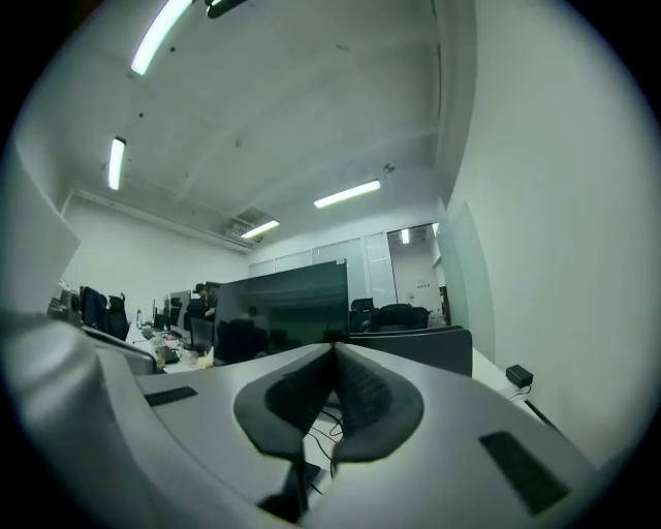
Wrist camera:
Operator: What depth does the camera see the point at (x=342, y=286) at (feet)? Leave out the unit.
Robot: 1.3
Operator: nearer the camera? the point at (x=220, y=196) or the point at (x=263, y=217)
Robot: point at (x=220, y=196)
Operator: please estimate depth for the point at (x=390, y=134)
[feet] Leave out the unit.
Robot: 7.7
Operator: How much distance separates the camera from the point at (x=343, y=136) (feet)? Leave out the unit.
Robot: 8.3
